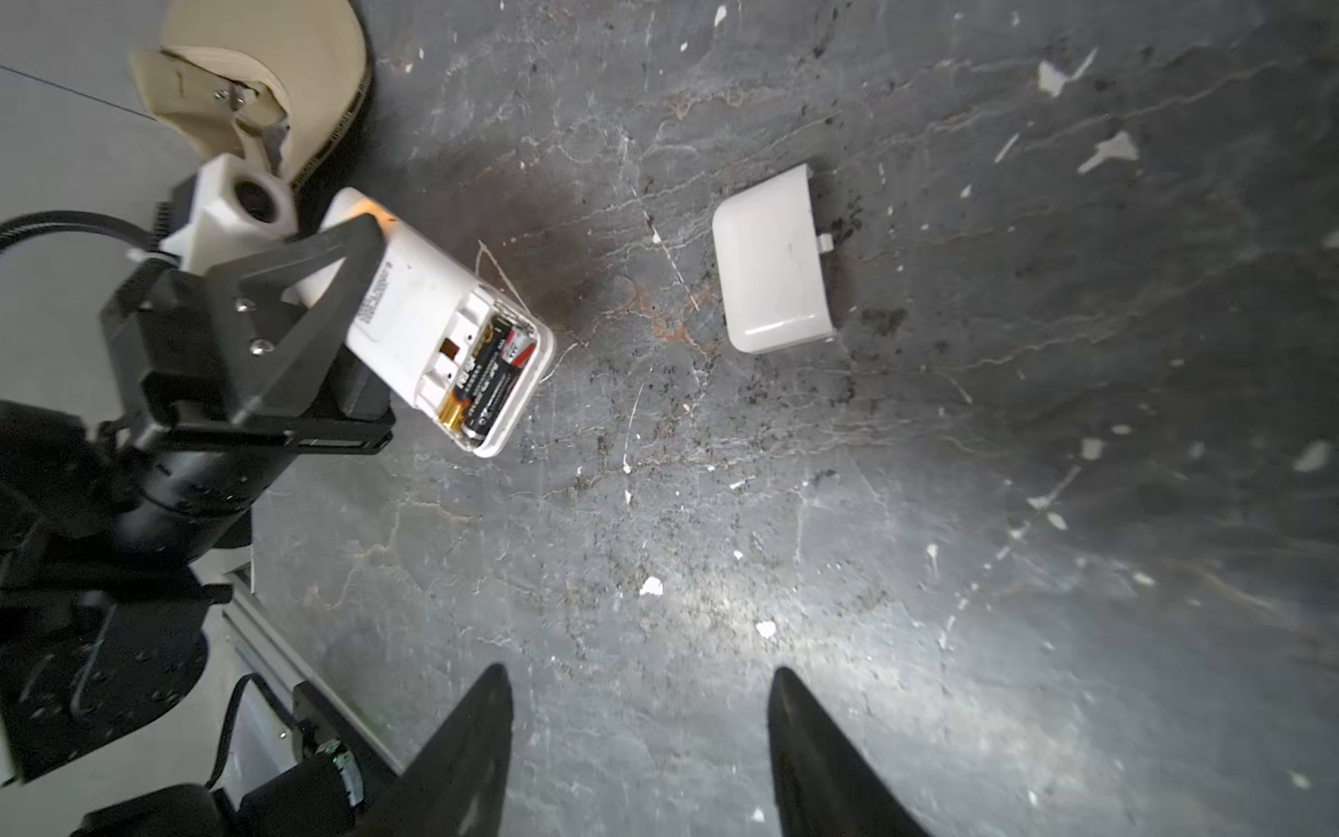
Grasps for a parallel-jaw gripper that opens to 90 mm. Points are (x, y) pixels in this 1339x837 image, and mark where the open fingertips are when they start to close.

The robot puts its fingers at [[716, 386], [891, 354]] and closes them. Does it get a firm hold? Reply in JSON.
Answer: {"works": false, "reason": "misses"}

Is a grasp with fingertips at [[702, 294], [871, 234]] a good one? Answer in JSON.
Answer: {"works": true}

